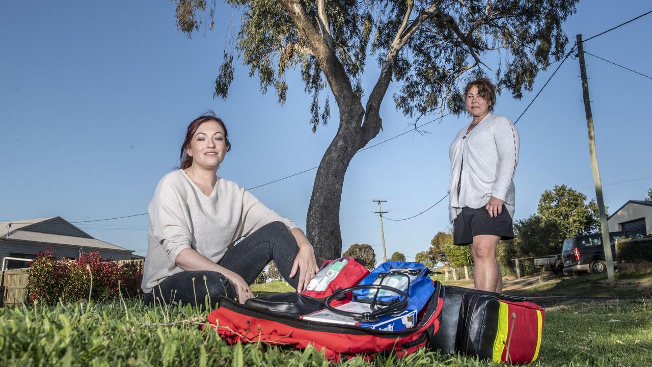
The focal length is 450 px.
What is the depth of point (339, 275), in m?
2.18
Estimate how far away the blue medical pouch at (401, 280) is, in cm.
193.4
